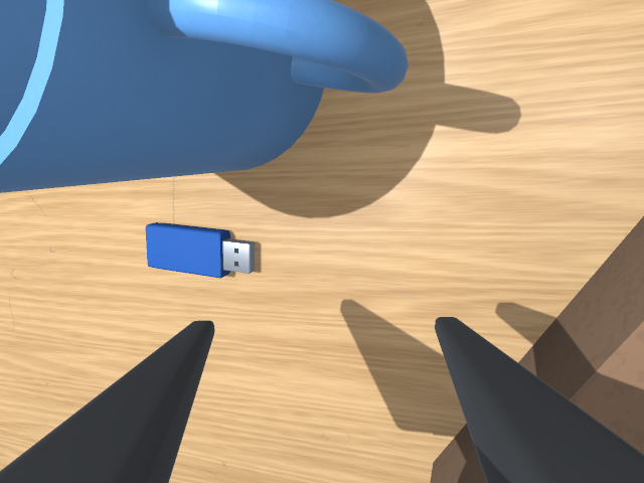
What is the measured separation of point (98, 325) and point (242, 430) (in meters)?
0.09

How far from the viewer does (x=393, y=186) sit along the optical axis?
152mm

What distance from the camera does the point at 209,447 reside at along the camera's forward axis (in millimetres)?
204

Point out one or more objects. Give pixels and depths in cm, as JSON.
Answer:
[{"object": "mug", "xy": [172, 88], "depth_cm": 8.4}, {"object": "USB stick", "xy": [197, 250], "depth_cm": 17.4}]

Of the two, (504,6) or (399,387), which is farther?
(399,387)

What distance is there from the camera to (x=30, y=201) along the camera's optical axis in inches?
8.30

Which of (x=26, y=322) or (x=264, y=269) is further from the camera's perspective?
(x=26, y=322)

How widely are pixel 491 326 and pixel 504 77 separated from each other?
0.08 meters

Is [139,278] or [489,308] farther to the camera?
[139,278]

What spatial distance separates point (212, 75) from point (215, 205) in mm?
89

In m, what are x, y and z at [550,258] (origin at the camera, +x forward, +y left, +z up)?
(0.140, -0.073, -0.005)

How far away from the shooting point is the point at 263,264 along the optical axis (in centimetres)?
17.5

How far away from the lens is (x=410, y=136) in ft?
0.48

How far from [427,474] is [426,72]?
14.7cm

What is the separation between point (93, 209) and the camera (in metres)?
0.20

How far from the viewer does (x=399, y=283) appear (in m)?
0.16

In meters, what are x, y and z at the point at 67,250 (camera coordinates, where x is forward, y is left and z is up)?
(0.209, 0.121, -0.004)

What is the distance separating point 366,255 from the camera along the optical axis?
6.29 inches
